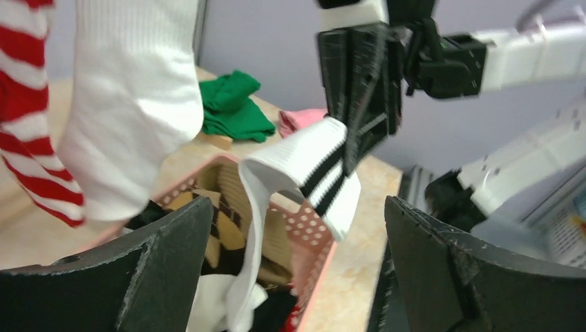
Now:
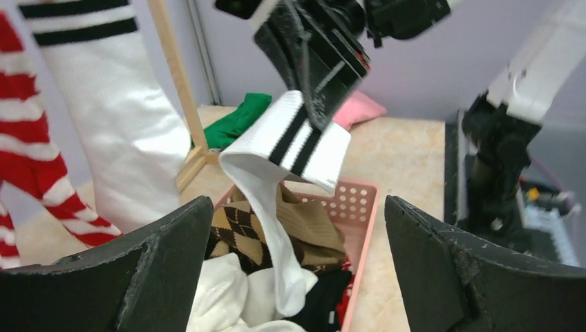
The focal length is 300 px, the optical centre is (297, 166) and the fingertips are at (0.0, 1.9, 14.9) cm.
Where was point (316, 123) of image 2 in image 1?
[348, 168]
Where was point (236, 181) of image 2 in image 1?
[247, 188]
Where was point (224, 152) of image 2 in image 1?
[251, 156]
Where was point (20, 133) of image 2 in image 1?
[10, 45]
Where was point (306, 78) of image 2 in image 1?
[358, 118]
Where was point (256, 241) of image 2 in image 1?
[215, 241]
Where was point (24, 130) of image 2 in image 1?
[18, 43]
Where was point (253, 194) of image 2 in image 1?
[257, 204]
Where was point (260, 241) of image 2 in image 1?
[220, 242]
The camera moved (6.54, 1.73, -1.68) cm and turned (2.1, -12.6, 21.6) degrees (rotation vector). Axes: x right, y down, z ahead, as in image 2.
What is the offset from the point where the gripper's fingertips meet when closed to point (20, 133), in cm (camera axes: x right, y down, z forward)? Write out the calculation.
In image 1: (10, 45)
Lens distortion: small
Without the rotation = (10, 45) rotated by (-2.1, 12.6, -21.6) degrees = (99, 159)
Parallax in x = 99 - 20 = 79 px
Pixels from centre = 99 - 297 = -198 px
Depth = (focal length × move right - pixels from centre × move ahead) / parallax = (300 × 6.54 - (-198) × (-1.68)) / 79 = (1962 - 332.64) / 79 = 1629.36 / 79 = 20.6 cm
Right of the camera ≈ -19.4 cm
Down from the camera ≈ -2.2 cm
From the fingertips = (right, down, depth) - fingertips = (-19.4, -2.2, 20.6) - (0.0, 1.9, 14.9) = (-19.4, -4.1, 5.7) cm
Between the fingers? no
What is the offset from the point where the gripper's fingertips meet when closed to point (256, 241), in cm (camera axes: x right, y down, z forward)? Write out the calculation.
In image 1: (215, 241)
Lens distortion: small
Without the rotation = (215, 241) rotated by (-2.1, 12.6, -21.6) degrees = (315, 263)
Parallax in x = 315 - 256 = 59 px
Pixels from centre = 315 - 297 = 18 px
Depth = (focal length × move right - pixels from centre × move ahead) / parallax = (300 × 6.54 - 18 × (-1.68)) / 59 = (1962 - (-30.24)) / 59 = 1992.24 / 59 = 33.8 cm
Right of the camera = (x - centre x) × depth / focal length = (256 - 297) × 33.8 / 300 = -4.6 cm
Down from the camera = (y - centre y) × depth / focal length = (241 - 166) × 33.8 / 300 = 8.4 cm
From the fingertips = (right, down, depth) - fingertips = (-4.6, 8.4, 33.8) - (0.0, 1.9, 14.9) = (-4.6, 6.5, 18.9) cm
Between the fingers? no
